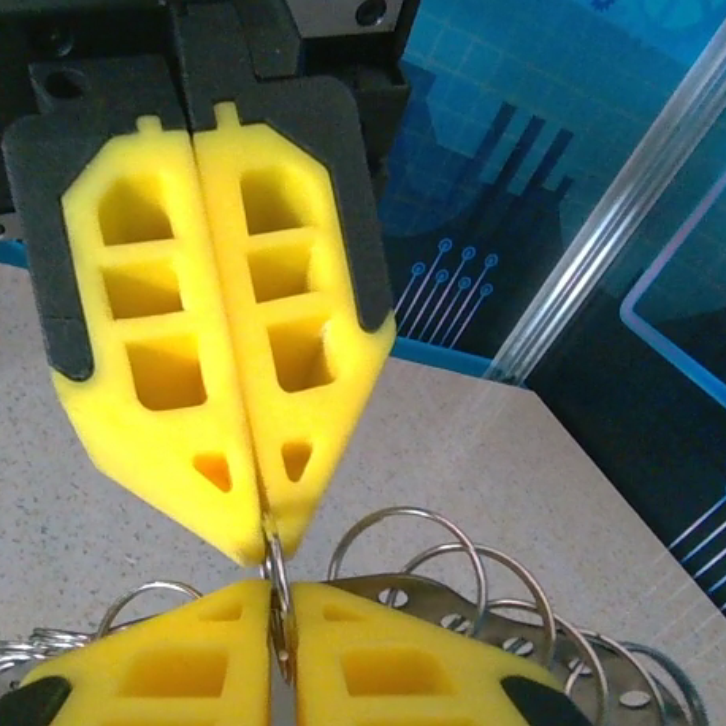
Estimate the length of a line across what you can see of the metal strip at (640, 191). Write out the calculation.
True size ≈ 5.4 cm
Edges: (617, 175), (655, 201)
Size in the image = √((655 - 617)² + (201 - 175)²) = 46 px
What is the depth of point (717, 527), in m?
0.615
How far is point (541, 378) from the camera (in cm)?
85.9
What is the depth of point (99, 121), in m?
0.090
